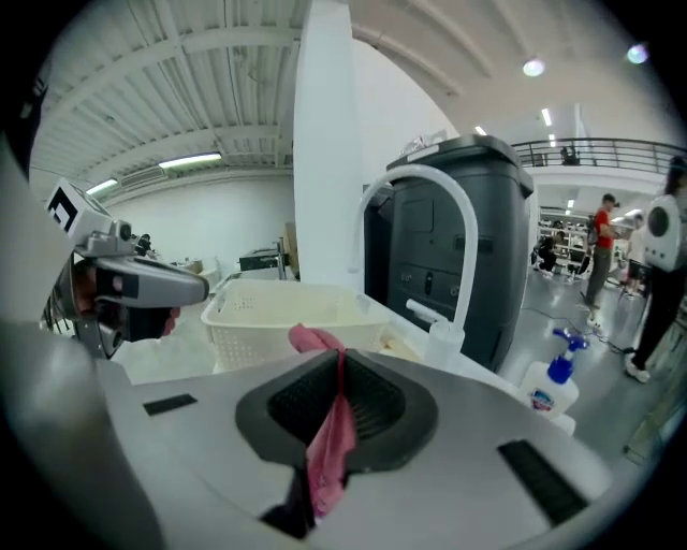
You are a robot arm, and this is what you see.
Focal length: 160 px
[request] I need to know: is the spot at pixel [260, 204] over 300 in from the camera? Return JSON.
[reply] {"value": false}
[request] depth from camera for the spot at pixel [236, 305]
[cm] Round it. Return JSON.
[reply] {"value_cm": 39}
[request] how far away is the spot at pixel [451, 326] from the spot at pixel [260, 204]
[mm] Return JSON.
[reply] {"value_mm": 4158}
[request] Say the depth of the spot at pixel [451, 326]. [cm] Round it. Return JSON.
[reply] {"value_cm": 22}
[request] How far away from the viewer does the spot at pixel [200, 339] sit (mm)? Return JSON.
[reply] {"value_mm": 1462}
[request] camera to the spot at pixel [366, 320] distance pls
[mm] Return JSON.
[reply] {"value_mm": 408}
